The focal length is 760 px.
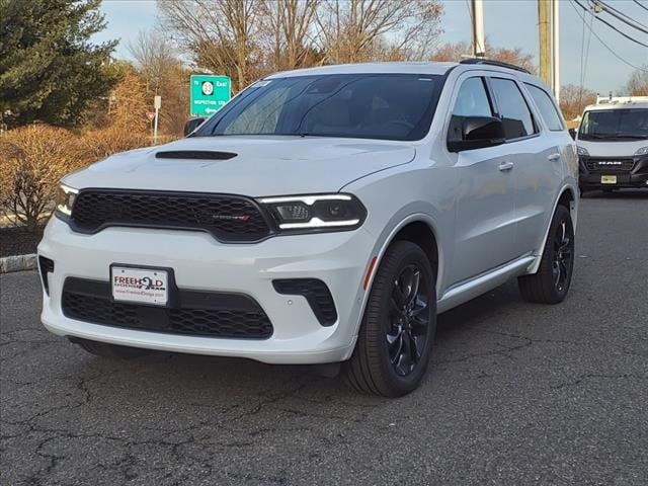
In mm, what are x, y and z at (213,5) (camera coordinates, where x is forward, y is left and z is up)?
(25031, 3658, 7834)

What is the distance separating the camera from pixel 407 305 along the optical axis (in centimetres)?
393

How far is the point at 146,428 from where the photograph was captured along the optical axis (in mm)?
3574

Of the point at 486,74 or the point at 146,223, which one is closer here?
the point at 146,223

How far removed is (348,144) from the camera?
4062 millimetres

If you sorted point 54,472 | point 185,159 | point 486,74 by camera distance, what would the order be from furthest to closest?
point 486,74, point 185,159, point 54,472

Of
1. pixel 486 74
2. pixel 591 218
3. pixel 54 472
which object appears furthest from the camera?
pixel 591 218

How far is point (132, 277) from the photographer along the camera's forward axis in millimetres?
3459

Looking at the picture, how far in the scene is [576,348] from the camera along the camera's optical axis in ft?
16.0

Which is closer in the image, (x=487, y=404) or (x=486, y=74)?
(x=487, y=404)

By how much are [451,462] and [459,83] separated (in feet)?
8.35

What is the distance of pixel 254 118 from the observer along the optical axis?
505 cm

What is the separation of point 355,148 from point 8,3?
16.3 meters

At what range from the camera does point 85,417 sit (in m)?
3.73

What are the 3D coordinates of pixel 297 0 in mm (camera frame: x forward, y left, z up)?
(23141, 818, 7397)

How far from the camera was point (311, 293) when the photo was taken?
3.33 m

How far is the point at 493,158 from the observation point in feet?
15.8

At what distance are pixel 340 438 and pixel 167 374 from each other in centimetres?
134

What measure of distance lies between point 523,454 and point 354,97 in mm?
2476

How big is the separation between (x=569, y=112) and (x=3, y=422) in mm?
63472

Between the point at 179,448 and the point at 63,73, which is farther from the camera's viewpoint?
the point at 63,73

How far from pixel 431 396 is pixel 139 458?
5.03 feet

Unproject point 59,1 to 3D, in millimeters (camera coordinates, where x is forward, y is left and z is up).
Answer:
(19562, 6827, 6227)
